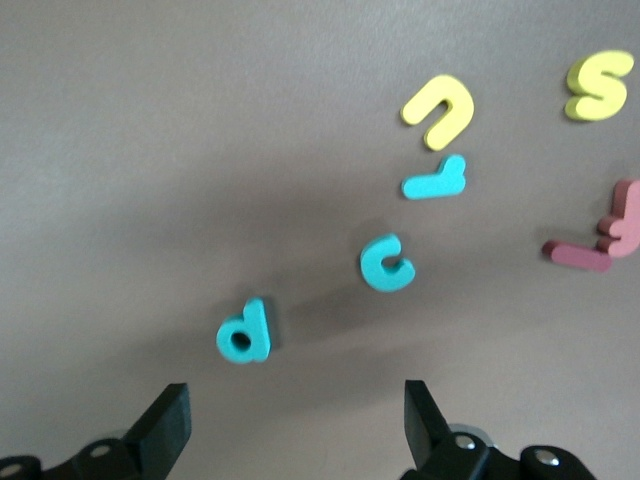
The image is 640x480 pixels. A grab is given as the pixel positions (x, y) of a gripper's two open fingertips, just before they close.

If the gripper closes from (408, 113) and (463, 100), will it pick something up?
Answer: No

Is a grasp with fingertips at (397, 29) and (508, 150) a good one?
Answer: Yes

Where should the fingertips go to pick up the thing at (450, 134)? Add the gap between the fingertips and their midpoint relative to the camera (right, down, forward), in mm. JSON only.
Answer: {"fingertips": [[377, 120], [495, 93]], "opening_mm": 48, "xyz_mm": [46, -56, 157]}

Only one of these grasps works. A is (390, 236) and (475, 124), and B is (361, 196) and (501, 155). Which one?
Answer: B

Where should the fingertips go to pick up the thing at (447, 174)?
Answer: [[364, 206], [501, 148]]

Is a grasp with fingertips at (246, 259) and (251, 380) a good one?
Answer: Yes

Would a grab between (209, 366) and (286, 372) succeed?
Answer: No

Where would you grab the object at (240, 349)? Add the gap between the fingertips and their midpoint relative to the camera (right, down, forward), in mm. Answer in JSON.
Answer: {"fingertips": [[198, 326], [291, 321]], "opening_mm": 47, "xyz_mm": [-39, 39, 190]}

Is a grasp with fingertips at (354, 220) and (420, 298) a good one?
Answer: Yes

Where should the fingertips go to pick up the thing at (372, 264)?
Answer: [[339, 277], [433, 247]]

